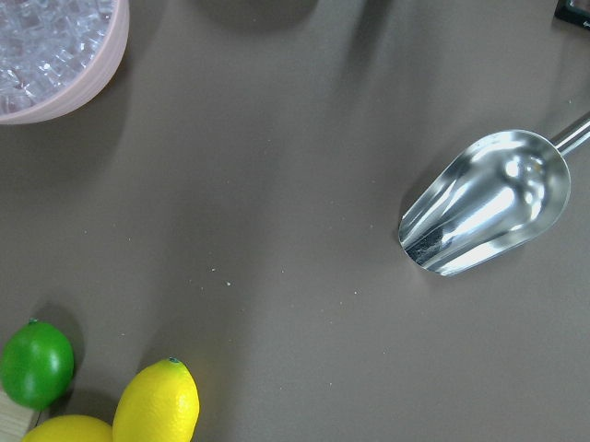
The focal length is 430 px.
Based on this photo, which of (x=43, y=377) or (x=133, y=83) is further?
(x=133, y=83)

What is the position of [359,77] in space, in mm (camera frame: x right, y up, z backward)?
(59, 134, -402)

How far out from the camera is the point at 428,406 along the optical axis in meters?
0.393

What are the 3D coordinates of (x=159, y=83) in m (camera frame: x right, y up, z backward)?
(-0.127, 0.128, -0.398)

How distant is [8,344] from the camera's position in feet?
1.172

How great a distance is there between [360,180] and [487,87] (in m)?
0.149

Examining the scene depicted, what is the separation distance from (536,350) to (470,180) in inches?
6.77

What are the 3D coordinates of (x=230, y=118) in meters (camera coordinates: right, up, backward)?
(-0.061, 0.095, -0.398)

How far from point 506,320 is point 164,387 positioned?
1.018 feet

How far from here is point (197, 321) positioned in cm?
39.2

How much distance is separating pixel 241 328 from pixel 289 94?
22.3 cm

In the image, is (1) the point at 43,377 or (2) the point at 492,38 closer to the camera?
(1) the point at 43,377

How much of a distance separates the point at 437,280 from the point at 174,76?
0.310 metres

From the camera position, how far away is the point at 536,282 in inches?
15.68

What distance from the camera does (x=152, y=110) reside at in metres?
0.398

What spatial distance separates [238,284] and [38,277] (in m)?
0.184

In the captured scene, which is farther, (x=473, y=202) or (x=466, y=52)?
(x=466, y=52)

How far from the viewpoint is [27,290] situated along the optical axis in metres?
0.391

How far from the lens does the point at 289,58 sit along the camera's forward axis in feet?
1.316

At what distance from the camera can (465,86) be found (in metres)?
0.403

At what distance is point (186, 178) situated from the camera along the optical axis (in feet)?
1.300
